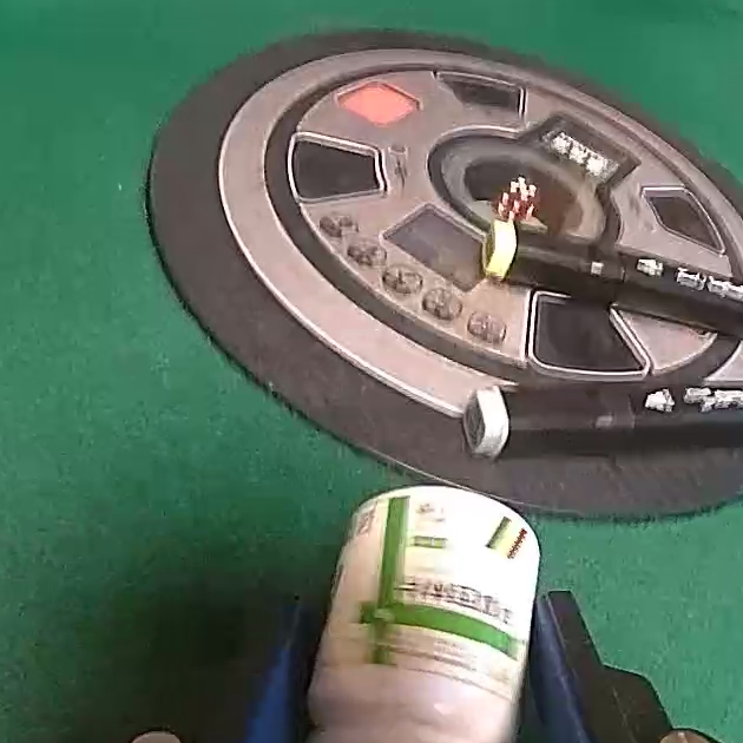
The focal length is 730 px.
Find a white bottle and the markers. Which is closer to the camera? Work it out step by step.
White bottle: at (423, 663), depth ≈ 9.3 cm
Markers: at (689, 300), depth ≈ 19.1 cm
Compare the depths: 9.3 < 19.1
Closer to the camera: white bottle
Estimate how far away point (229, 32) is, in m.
0.24
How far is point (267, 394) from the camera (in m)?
0.15
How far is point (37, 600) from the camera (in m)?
0.12
